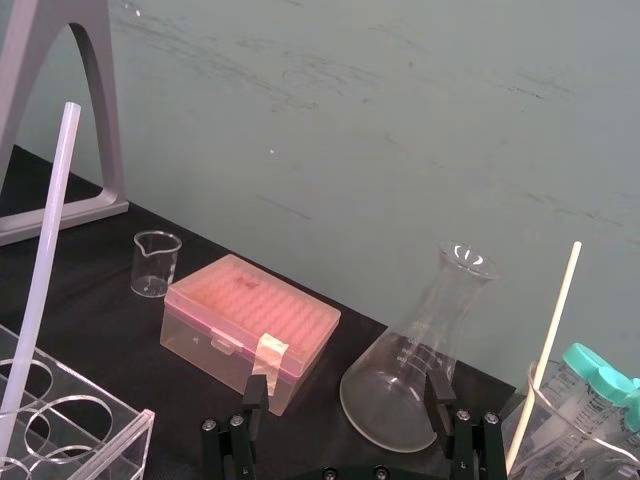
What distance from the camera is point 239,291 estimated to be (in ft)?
1.041

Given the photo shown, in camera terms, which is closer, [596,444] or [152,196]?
[596,444]

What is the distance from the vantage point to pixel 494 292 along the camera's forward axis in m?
0.647

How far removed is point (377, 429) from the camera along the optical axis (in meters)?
0.287

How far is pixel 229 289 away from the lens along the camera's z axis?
315 millimetres

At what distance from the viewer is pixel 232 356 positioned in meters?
0.284

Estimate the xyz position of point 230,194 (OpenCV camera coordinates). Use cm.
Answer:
(-17.9, -10.0, 75.6)

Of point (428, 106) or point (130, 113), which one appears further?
point (130, 113)

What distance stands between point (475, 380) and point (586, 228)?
0.335m

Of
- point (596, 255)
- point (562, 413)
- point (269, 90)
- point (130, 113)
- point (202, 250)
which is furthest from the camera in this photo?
point (130, 113)

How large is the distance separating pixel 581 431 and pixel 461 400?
0.137 meters

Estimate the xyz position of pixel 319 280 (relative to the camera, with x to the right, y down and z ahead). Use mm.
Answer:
(-8, 65, 751)

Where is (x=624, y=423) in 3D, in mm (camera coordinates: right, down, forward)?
(180, 106, 234)

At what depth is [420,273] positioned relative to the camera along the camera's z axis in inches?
26.74

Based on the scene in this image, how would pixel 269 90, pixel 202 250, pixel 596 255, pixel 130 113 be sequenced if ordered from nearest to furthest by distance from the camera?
pixel 202 250, pixel 596 255, pixel 269 90, pixel 130 113

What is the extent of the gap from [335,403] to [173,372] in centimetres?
12.8

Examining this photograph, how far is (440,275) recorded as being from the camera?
26.2 cm

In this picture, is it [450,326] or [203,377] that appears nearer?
[450,326]

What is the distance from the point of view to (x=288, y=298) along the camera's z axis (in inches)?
13.01

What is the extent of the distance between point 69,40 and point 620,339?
1115mm

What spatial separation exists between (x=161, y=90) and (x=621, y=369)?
91.9 cm

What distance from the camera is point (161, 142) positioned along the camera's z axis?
769 mm

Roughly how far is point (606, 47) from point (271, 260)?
1.999 feet
